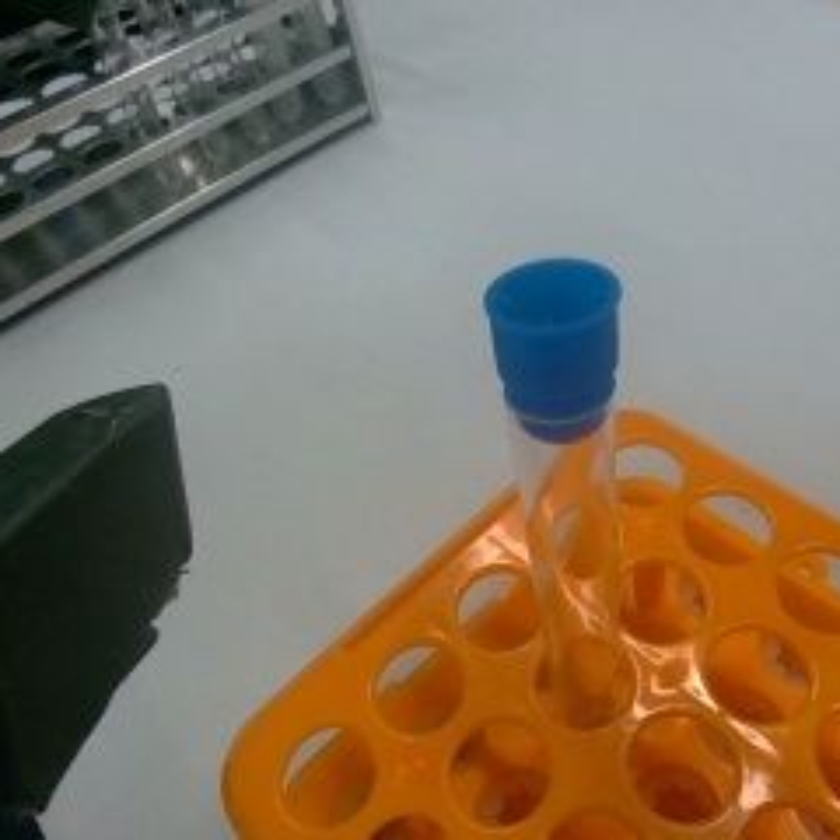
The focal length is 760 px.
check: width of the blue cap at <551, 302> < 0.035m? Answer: yep
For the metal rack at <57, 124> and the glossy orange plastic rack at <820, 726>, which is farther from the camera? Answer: the metal rack
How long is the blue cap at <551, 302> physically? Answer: 0.020m
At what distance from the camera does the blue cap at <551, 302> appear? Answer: 0.093m
